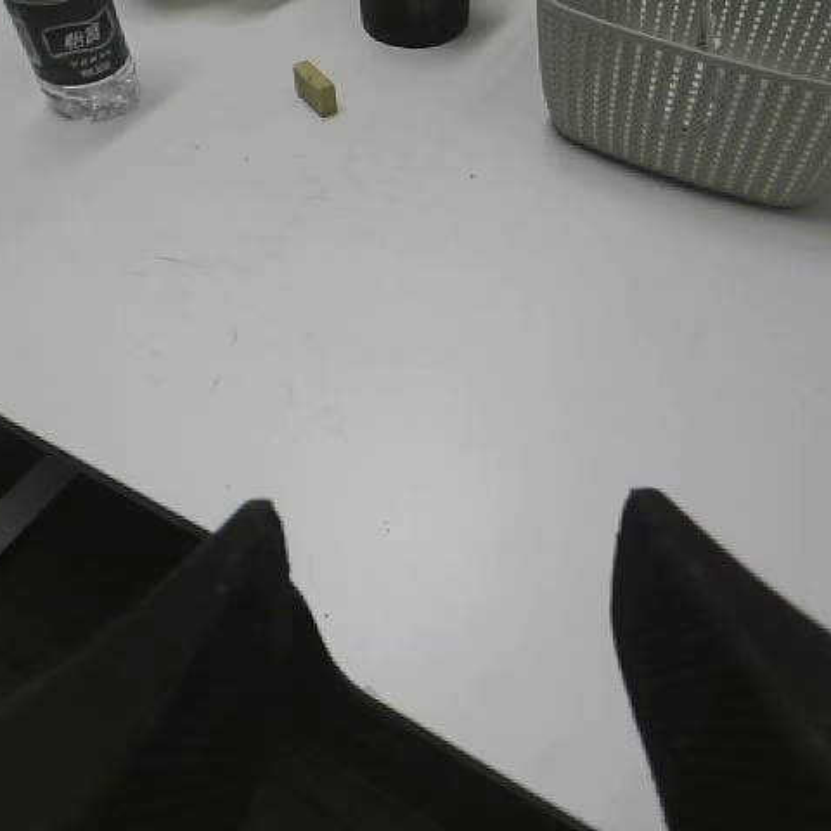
The horizontal offset in the image from the tool tip to the basket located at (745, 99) is 15.6 centimetres to the right.
In the pointing direction, the distance still to close between the jaws and the basket is 35.4 centimetres.
In the wrist view, the vertical jog that puts the tool tip in line with the basket is 2.4 centimetres up.
